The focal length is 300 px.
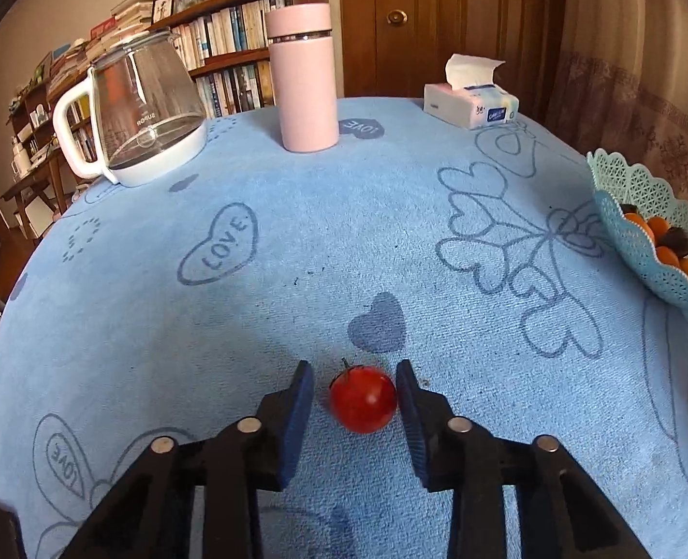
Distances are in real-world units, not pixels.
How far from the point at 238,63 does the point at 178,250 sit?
101.5 centimetres

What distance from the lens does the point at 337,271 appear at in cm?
17.7

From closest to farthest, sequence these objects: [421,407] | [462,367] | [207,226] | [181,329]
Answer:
1. [421,407]
2. [462,367]
3. [181,329]
4. [207,226]

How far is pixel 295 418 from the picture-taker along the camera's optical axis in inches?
3.35

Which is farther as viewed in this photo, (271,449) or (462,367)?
(462,367)

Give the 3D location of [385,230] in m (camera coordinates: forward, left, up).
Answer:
(0.200, -0.028, 0.033)

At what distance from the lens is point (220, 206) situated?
0.228 m

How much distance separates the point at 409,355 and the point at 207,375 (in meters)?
0.101

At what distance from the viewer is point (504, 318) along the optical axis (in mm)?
148

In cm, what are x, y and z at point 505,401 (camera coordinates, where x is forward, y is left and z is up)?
(11.7, -7.6, -5.7)

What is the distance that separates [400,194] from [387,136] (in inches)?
5.00

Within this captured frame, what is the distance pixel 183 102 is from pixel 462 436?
40.2cm

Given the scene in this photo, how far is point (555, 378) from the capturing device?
0.392ft

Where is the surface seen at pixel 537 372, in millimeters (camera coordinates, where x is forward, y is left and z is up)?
(124, -99, -47)

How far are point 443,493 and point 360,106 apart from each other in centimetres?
46.0

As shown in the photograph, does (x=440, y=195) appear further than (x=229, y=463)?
Yes

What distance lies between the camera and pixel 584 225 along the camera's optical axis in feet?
0.662

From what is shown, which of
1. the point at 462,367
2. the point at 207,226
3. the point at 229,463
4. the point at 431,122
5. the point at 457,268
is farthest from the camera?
the point at 431,122

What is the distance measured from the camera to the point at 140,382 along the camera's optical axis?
0.423 feet

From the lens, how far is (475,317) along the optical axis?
15.0 centimetres

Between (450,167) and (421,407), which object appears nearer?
(421,407)

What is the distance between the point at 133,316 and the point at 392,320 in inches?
6.42

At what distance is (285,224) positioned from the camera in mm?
208
